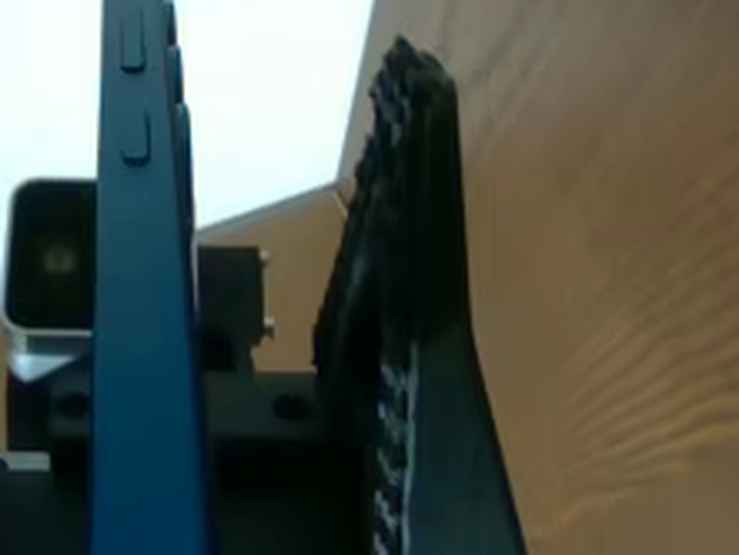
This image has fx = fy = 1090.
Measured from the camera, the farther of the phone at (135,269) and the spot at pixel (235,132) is the spot at pixel (235,132).
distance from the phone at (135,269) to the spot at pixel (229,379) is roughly 9.9 cm
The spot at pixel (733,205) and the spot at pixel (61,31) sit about 37.8 cm from each other.
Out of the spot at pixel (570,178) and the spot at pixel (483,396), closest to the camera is the spot at pixel (483,396).
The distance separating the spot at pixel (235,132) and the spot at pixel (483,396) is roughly 70.6 cm.
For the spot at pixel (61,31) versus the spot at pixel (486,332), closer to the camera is the spot at pixel (61,31).
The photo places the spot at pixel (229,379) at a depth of 20.2 cm.
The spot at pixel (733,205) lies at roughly 45.9 cm from the camera.
